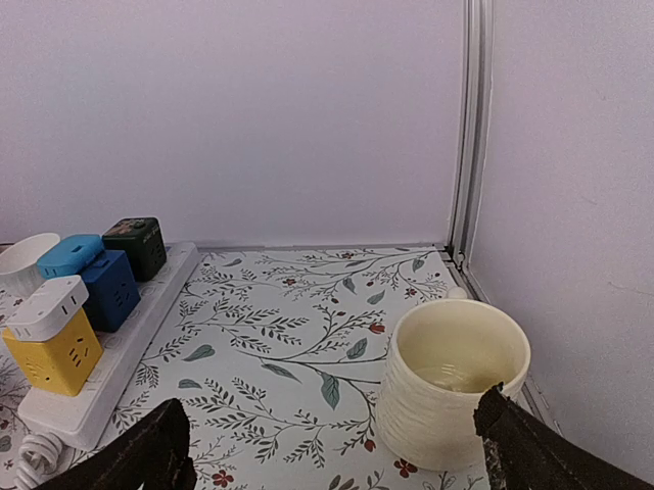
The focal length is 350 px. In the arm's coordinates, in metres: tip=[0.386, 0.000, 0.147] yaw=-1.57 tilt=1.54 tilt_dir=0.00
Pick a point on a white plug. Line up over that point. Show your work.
White plug: pixel (42, 316)
Going straight down, the gripper lands: below the image
Error right in the image ≈ -0.192 m
Error up in the image ≈ 0.075 m
Image right, in the arm's axes = (cos(yaw), sin(yaw)) = (cos(-1.57), sin(-1.57)) = (0.001, -1.000)
Image up, in the arm's axes = (-sin(yaw), cos(yaw)) = (1.000, 0.001)
Move = error right × image right + error up × image up = -0.192 × (0.001, -1.000) + 0.075 × (1.000, 0.001) = (0.075, 0.192) m
Goal = tip + move = (0.386, 0.000) + (0.075, 0.192) = (0.461, 0.192) m
Length of the move = √(0.075² + 0.192²) = 0.206 m
Lined up before moving (within 0.02 m)? 0.206 ≥ 0.02, so no
